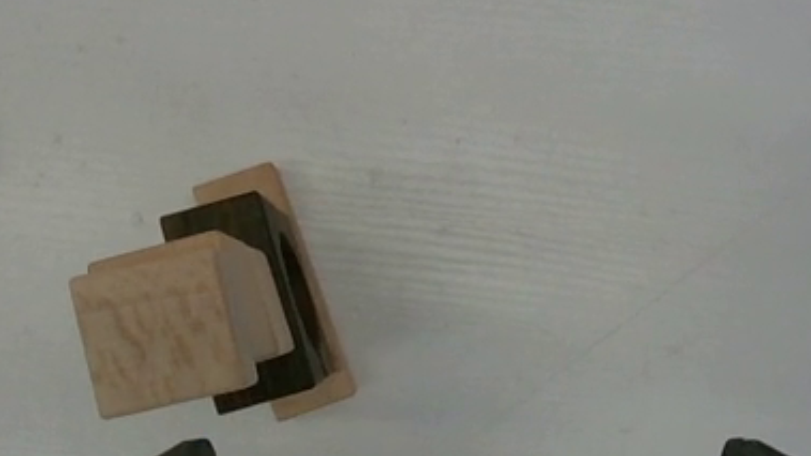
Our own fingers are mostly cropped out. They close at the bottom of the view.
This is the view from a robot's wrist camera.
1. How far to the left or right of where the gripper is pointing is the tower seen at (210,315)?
left by 52 millimeters
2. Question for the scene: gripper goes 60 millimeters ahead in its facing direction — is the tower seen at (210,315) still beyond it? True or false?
false
